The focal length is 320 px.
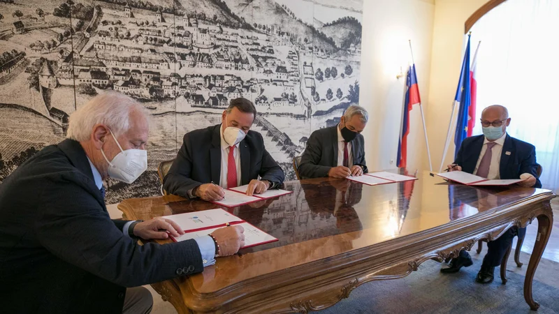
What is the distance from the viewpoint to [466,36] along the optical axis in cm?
555

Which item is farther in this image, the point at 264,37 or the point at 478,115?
the point at 478,115

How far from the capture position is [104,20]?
3270 millimetres

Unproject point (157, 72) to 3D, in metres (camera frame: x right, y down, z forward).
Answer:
(-1.35, -0.94, 3.59)

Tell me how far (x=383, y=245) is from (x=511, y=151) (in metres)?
2.13

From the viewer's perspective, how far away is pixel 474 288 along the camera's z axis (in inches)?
94.0

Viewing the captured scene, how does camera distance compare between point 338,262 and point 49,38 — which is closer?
point 338,262

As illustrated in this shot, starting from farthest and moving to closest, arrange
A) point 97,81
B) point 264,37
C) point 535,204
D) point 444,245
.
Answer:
point 264,37 → point 97,81 → point 535,204 → point 444,245

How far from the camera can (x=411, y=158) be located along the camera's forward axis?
6.16m

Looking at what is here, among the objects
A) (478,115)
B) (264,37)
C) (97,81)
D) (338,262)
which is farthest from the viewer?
(478,115)

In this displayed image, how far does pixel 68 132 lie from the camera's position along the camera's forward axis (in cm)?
110

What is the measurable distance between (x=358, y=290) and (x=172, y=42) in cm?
315

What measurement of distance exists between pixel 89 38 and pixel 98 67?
287 mm

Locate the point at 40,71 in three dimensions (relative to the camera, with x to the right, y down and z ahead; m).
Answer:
(-2.27, -0.81, 3.07)

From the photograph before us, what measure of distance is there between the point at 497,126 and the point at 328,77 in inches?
102

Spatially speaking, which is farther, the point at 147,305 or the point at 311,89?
the point at 311,89

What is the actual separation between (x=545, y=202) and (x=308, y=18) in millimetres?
3597

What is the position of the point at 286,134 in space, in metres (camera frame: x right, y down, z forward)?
(0.09, -0.32, 4.57)

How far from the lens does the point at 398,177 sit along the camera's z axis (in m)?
2.62

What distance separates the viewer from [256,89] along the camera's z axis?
424 cm

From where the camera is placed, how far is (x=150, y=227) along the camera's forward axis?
1.21m

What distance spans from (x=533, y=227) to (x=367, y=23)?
362 centimetres

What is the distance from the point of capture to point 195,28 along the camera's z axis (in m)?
3.74
